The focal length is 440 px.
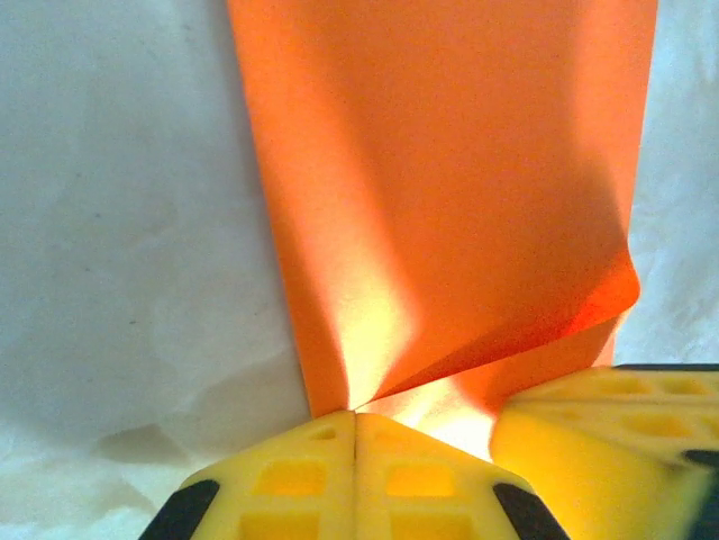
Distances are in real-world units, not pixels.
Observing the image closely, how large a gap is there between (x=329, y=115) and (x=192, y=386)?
50 mm

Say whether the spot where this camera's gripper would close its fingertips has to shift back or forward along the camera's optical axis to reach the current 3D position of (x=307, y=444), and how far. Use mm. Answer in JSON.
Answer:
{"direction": "back", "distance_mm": 19}

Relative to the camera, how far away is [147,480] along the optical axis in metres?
0.076

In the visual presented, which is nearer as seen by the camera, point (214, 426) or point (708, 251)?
point (214, 426)

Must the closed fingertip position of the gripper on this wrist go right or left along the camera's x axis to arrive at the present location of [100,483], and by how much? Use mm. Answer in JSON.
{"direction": "left", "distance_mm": 42}

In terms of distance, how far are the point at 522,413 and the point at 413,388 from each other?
0.024 m

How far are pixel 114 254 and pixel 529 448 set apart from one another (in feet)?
0.283

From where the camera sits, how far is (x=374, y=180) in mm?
78

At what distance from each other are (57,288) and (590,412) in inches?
3.86

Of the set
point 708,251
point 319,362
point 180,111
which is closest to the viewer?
point 180,111

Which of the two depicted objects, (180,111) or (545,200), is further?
(545,200)

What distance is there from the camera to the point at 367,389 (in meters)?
0.092

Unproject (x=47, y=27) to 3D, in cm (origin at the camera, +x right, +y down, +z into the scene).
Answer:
(-3.6, -2.9, 5.1)

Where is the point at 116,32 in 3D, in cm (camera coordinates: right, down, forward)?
(-2.9, -3.0, 5.4)

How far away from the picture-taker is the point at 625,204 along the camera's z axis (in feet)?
0.377

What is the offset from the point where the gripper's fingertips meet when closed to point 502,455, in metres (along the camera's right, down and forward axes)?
(0.033, 0.006, 0.005)

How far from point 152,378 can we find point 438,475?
4.8 cm

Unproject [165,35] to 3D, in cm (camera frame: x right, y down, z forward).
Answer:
(-2.4, -3.1, 5.7)

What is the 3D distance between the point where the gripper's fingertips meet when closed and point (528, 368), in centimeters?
5.1

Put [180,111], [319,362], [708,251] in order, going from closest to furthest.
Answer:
[180,111] < [319,362] < [708,251]

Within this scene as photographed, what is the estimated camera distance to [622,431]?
3.21 inches

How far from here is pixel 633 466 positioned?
7.4 cm

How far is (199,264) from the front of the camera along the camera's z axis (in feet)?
0.224

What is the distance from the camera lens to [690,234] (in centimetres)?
13.7

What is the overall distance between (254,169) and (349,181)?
1.7cm

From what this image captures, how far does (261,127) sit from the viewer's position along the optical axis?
66 millimetres

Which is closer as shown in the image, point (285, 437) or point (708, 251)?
point (285, 437)
